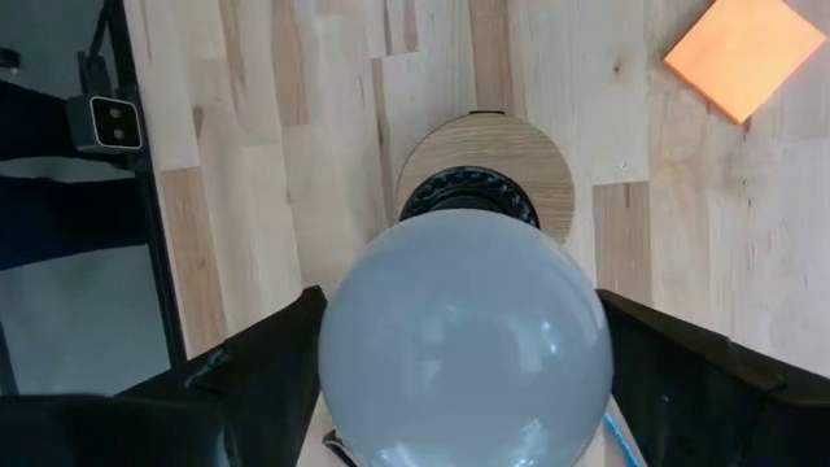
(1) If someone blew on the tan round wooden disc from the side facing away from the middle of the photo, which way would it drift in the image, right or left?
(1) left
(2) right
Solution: (1)
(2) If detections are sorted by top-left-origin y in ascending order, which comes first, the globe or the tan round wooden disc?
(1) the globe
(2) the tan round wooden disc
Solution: (2)
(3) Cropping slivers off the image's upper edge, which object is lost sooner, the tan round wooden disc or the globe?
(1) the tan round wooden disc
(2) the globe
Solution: (1)
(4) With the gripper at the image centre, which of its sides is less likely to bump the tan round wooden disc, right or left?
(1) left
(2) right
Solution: (1)
